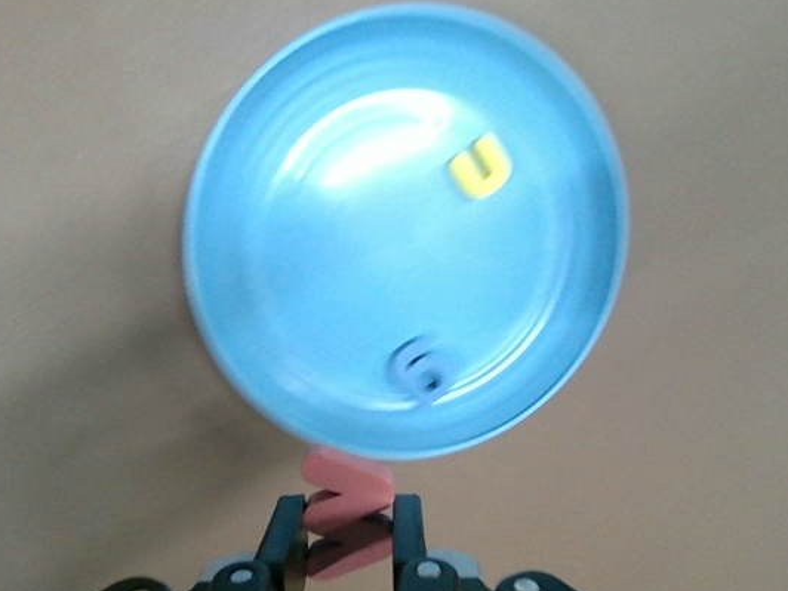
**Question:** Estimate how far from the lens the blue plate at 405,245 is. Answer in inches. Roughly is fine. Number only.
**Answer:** 11

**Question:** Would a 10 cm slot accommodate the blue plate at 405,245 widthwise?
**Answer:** no

